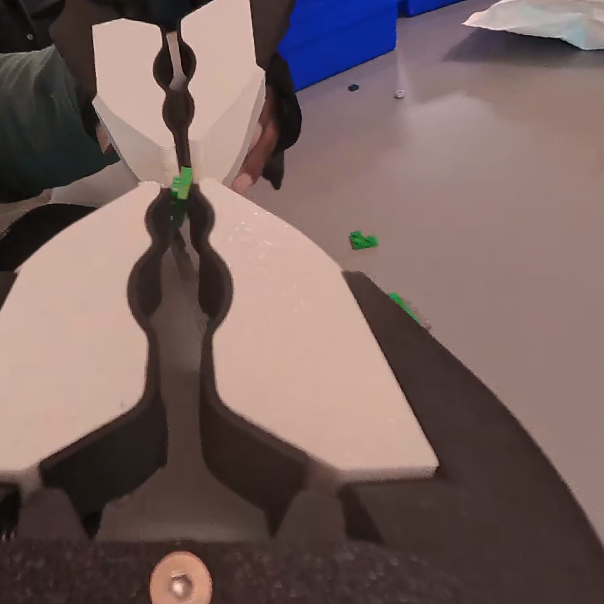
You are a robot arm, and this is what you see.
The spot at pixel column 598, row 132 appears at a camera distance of 432mm.
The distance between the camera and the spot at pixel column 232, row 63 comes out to 168mm.
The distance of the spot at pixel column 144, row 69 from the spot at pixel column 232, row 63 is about 31mm.
